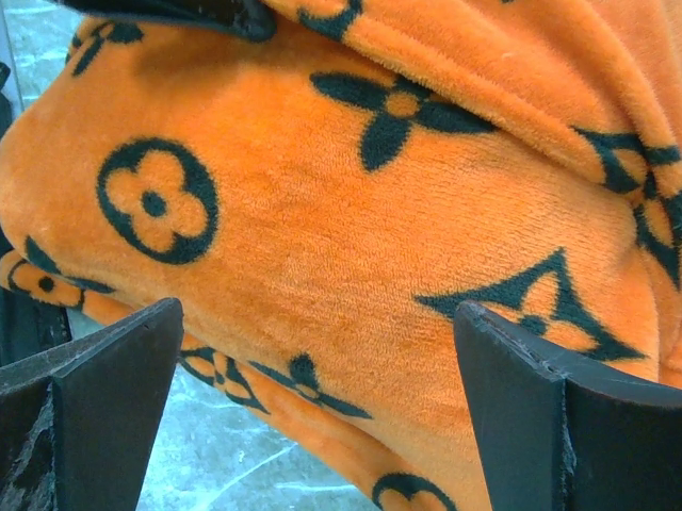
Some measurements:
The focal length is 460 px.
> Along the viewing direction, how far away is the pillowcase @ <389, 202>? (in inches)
Its depth is about 7in.
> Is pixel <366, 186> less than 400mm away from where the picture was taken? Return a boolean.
true
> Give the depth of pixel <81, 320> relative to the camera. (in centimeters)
Somewhere near 35cm.
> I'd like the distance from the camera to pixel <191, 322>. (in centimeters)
Estimated at 22cm.
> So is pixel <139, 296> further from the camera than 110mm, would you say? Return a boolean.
true
